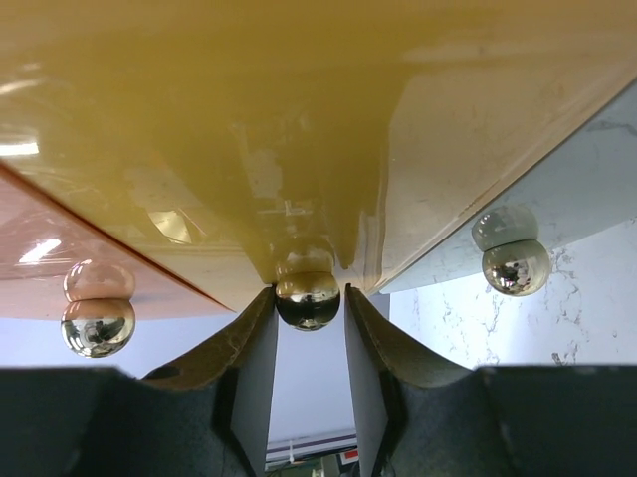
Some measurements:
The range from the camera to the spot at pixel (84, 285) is 11.8 cm.
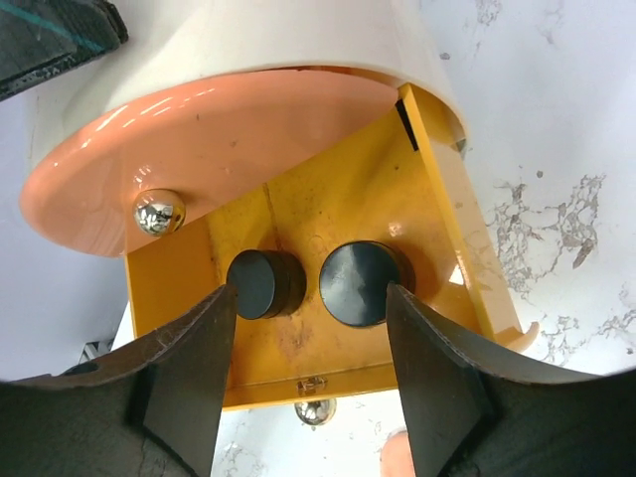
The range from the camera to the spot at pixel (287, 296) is 25.0 cm.
